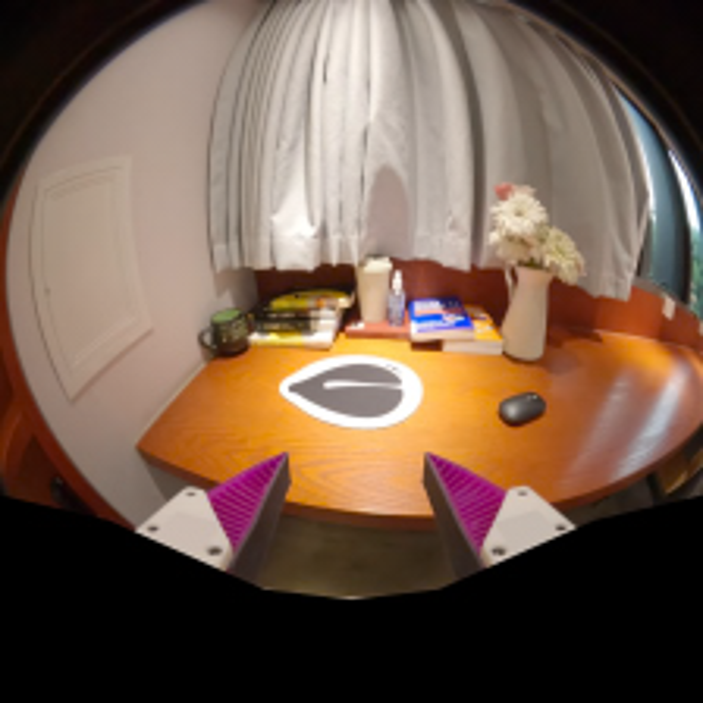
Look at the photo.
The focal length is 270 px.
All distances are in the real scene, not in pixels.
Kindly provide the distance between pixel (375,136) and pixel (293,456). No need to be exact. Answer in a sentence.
I get 62 cm.

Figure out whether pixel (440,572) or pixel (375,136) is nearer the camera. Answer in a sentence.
Pretty sure it's pixel (375,136).

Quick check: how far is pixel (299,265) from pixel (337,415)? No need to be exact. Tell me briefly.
Approximately 31 cm.

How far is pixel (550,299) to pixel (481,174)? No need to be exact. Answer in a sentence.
It comes to 45 cm.

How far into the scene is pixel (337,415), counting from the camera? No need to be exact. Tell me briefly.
45 cm from the camera.

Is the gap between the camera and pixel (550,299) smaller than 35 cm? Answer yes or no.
No.

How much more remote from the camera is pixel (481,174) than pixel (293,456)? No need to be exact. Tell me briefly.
12 cm farther.

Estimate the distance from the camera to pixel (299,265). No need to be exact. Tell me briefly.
Around 54 cm.

